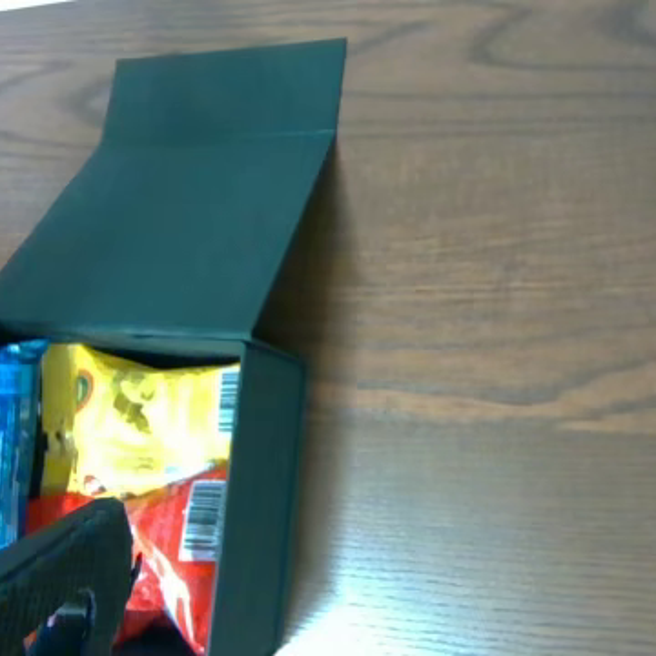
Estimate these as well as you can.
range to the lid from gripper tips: 33 centimeters.
